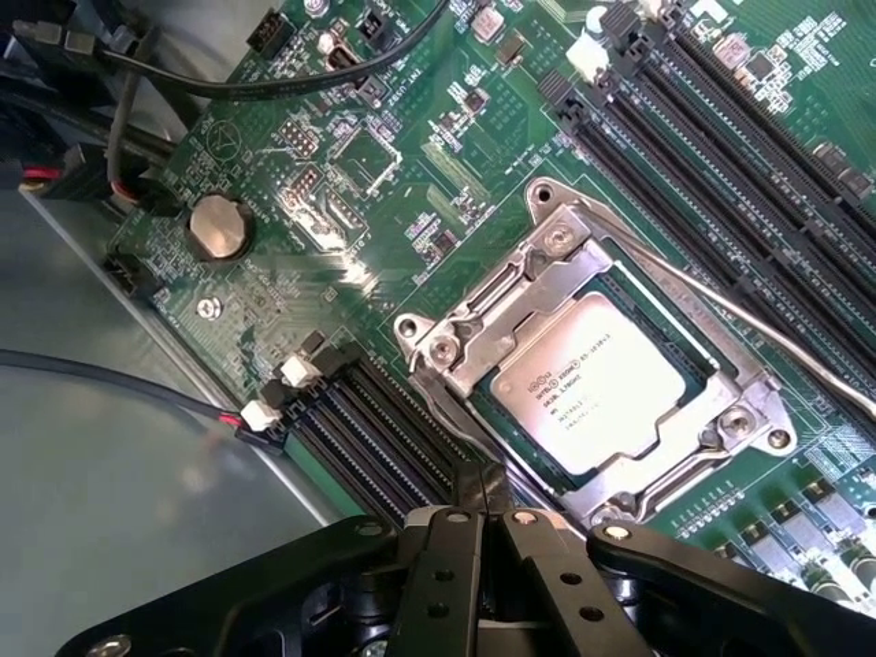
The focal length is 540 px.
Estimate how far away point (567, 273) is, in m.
0.15
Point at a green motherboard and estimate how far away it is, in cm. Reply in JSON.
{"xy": [412, 179], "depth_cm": 16.1}
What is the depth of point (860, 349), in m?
0.14
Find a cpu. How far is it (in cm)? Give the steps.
Position in the image: (591, 397)
Endpoints: (541, 333), (646, 450)
Size in pixels = sqrt((646 - 541)^2 + (450 - 333)^2) = 157 px
Real size: about 4.4 cm
Distance from the camera = focal length * real size / size in pixels = 540 * 4.4 / 157 = 15.1 cm
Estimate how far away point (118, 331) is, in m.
0.17
